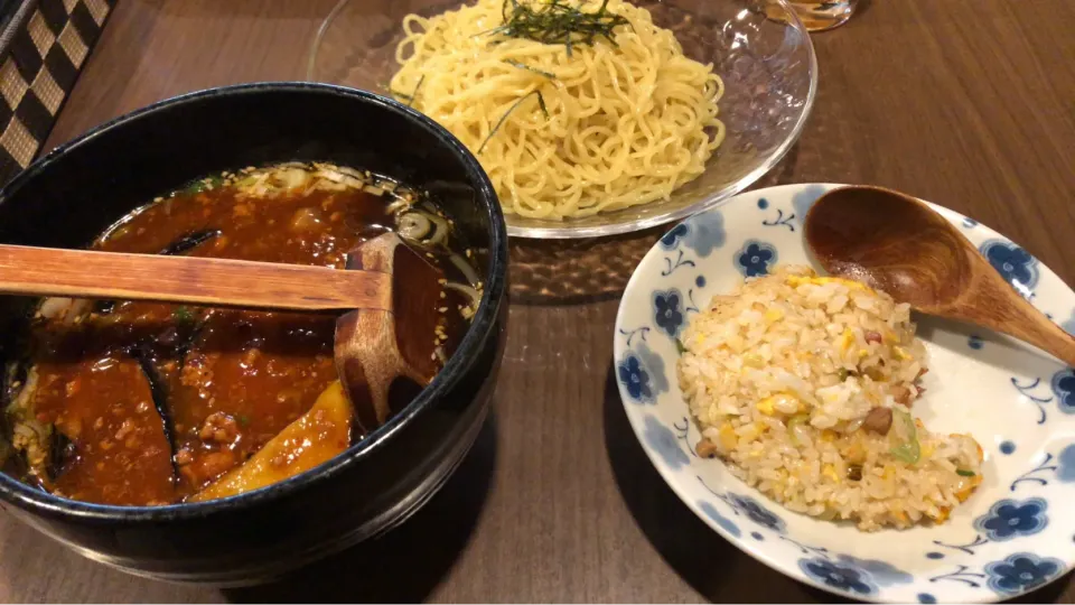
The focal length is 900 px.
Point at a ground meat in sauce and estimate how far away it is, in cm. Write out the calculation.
Pixel: (198, 350)
Edge pixels: (54, 491), (356, 192)
Apparent size = sqrt((356 - 54)**2 + (491 - 192)**2) = 425 px
Actual size ~ 15.0 cm
Depth = focal length * actual size / apparent size = 900 * 15.0 / 425 = 31.8 cm
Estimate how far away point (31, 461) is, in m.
0.298
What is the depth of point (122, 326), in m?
0.329
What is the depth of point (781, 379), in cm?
36.9
